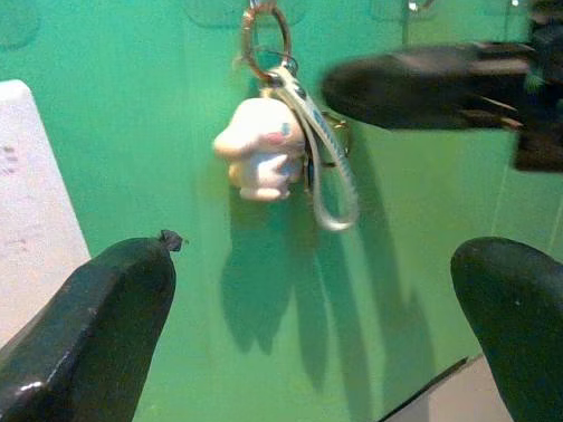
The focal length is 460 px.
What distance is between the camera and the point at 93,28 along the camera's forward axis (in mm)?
123

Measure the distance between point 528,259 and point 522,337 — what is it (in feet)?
0.05

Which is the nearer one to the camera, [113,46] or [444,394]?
[113,46]

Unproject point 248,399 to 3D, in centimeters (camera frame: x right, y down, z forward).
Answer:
(-1.6, 9.0, 21.6)

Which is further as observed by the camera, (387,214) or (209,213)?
(387,214)

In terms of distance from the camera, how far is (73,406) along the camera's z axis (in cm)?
6.0

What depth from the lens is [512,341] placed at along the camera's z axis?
0.267ft

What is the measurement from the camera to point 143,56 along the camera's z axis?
134mm

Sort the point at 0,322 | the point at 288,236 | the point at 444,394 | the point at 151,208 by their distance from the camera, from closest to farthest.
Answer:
1. the point at 0,322
2. the point at 151,208
3. the point at 288,236
4. the point at 444,394

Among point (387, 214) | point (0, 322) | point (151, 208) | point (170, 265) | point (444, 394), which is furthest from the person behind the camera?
point (444, 394)

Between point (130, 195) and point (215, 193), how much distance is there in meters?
0.03

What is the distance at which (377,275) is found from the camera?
24.9 centimetres

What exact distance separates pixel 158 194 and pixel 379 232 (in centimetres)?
12.7

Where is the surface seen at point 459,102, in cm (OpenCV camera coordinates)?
(6.0, -3.7, 15.5)

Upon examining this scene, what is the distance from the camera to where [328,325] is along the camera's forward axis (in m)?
0.24

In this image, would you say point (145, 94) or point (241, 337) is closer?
point (145, 94)

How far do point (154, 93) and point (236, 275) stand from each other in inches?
3.12

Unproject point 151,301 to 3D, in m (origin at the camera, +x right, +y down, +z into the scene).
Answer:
(-0.025, 0.017, 0.087)

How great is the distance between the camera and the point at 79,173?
0.13 metres

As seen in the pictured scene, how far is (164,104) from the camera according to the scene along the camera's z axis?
0.467 ft

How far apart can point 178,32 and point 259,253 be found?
90 millimetres

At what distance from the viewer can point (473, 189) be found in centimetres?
28.2
